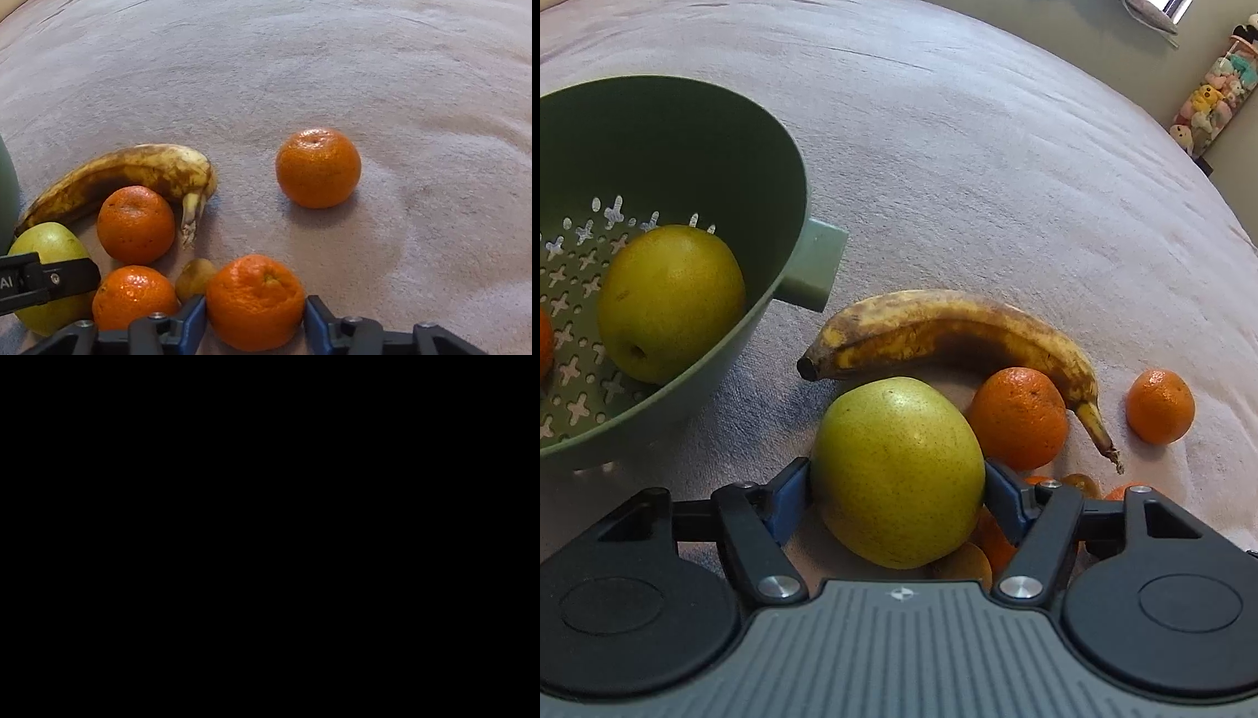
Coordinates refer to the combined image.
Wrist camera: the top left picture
Prompt: How broad is the lone mandarin seen at (317, 167)?
Response: around 4.8 cm

Prompt: Which one is farther, camera-wise: the lone mandarin seen at (317, 167) or the pink bedspread seen at (352, 56)?
Response: the pink bedspread

Prompt: From the lone mandarin seen at (317, 167), how far is the pink bedspread seen at (352, 56)?
Response: around 17.2 cm

